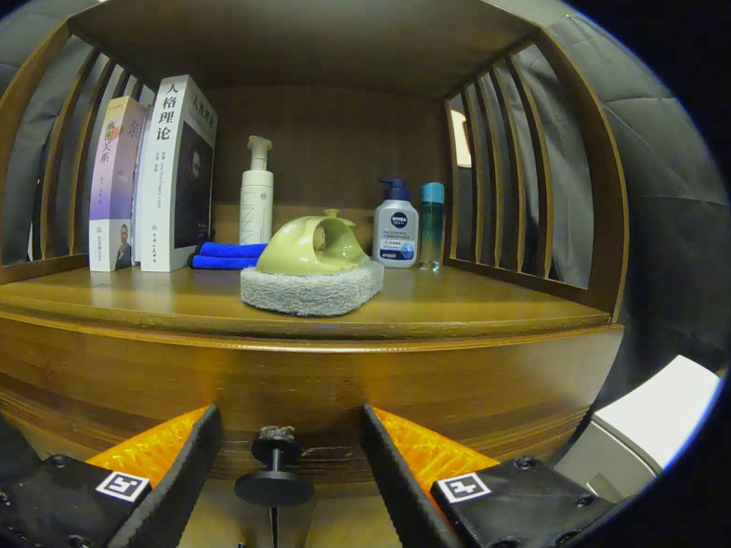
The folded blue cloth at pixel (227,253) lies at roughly 300 millimeters from the camera.
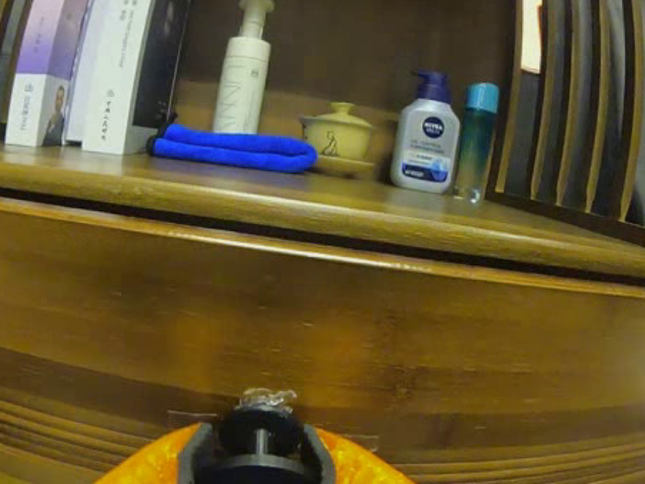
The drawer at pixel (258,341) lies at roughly 157 millimeters from the camera.
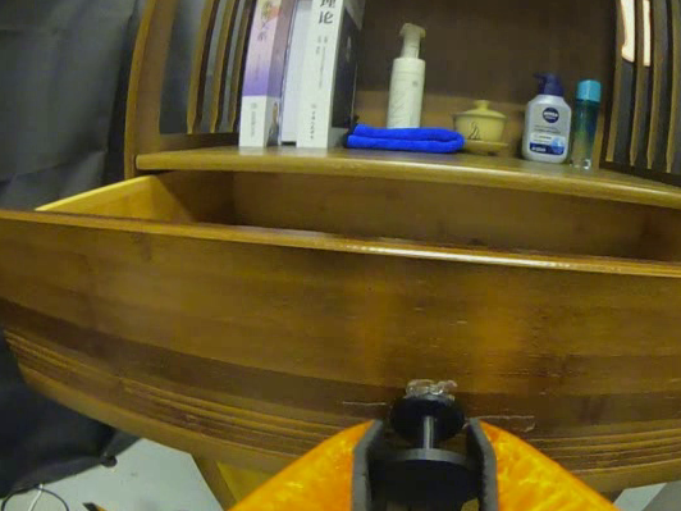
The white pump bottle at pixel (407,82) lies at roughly 479 millimeters from the camera.
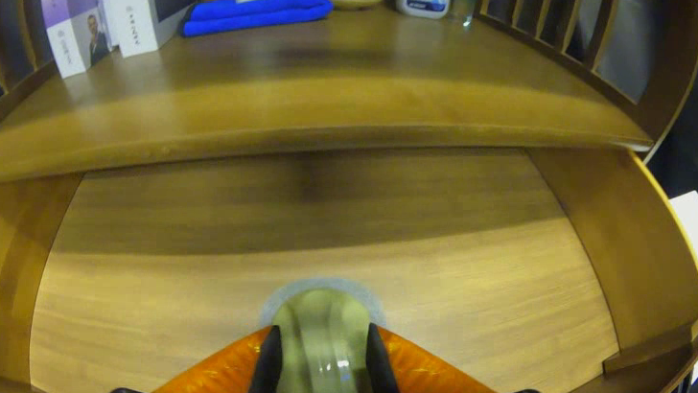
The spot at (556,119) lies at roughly 153 millimeters from the camera.
